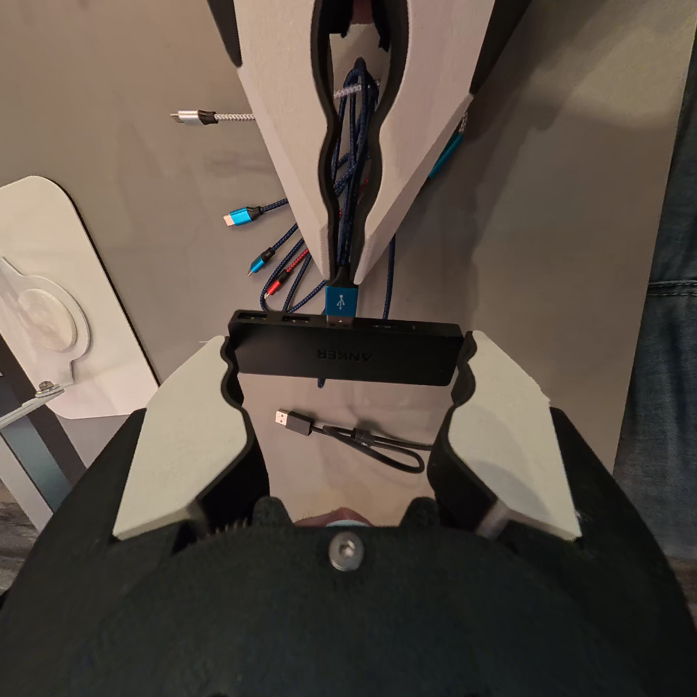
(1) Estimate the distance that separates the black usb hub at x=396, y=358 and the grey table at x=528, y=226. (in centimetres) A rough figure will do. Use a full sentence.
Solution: Between the black usb hub at x=396, y=358 and the grey table at x=528, y=226, the distance is 14 centimetres.
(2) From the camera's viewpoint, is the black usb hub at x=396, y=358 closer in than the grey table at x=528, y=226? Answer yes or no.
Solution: yes
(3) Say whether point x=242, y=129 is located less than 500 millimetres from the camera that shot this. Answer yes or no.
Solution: yes
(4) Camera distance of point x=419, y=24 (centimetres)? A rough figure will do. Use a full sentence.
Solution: Point x=419, y=24 lies at roughly 7 centimetres from the camera.
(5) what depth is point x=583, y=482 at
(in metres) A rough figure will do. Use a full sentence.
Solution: Seen from the camera, point x=583, y=482 lies at a depth of 0.06 metres.
